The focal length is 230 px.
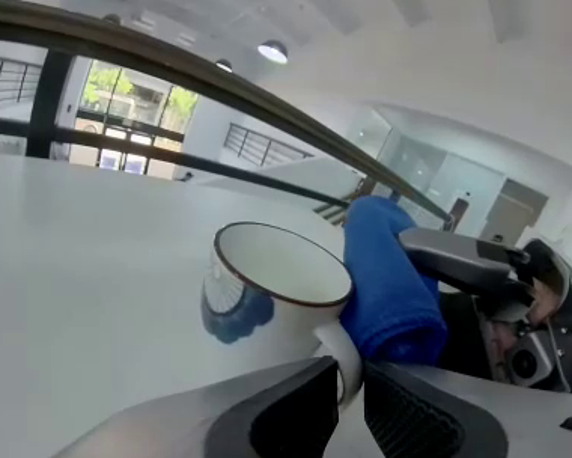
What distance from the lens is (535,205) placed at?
267.8cm

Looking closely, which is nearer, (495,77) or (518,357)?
(518,357)

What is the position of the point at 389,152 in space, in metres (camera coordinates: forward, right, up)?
(4.870, 2.344, 1.852)

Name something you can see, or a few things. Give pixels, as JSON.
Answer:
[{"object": "mug", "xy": [277, 282]}, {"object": "railing", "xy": [85, 27]}]

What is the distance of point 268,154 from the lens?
5.466 m

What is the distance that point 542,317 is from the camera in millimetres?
87

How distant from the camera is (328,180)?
311.9 centimetres

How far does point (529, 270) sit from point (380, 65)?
4533 millimetres

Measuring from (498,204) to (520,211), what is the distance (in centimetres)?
45.8

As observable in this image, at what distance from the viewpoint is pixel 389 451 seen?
0.064 metres

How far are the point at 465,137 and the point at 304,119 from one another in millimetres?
4005

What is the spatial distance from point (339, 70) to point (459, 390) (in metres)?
5.131

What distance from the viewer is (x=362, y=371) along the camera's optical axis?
90 millimetres

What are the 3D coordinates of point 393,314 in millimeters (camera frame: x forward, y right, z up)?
(82, 43, -35)

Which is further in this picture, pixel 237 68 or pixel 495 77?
pixel 237 68

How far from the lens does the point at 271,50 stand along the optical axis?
352.5 cm

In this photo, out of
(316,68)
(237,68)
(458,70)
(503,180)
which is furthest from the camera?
(237,68)

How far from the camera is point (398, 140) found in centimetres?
477.8
